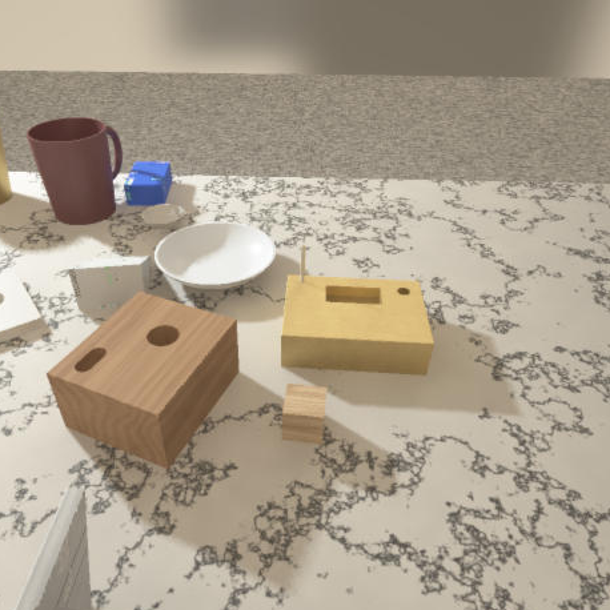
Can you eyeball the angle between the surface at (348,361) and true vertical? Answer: 0°
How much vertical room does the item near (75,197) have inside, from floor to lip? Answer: 103 mm
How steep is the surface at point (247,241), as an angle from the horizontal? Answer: 41°
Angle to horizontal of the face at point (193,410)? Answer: 90°
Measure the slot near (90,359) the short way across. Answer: 13 mm
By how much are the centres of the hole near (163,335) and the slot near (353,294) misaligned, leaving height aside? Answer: 176 mm
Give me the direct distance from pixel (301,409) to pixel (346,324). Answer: 99 mm
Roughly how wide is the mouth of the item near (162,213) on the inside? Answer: 49 mm
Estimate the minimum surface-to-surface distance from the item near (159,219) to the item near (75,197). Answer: 44 mm
